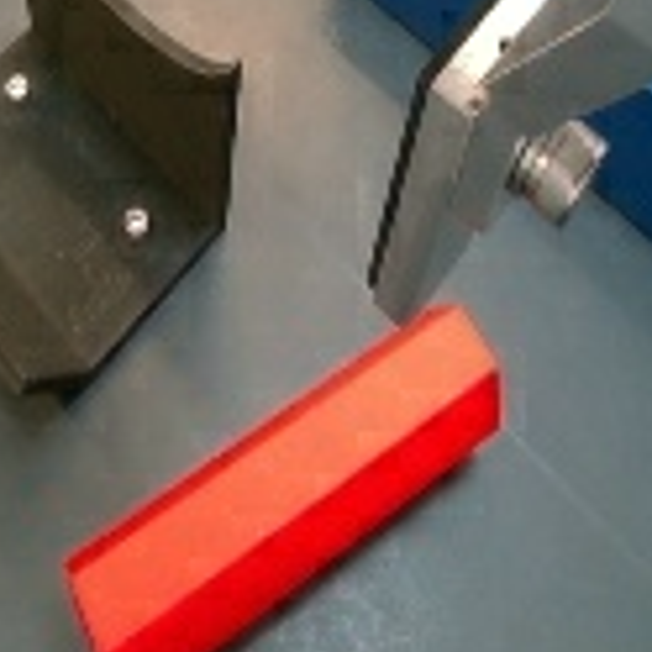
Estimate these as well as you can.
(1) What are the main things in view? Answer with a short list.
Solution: Red bar, dark bracket, metal part with knob, grey surface
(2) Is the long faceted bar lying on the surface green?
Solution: No, the long faceted bar is red.
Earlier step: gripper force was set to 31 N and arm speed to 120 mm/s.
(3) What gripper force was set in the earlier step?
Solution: 31 N
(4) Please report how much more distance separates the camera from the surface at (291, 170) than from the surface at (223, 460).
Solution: approx. 0.089 meters
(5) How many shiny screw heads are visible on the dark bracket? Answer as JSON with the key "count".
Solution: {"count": 2}
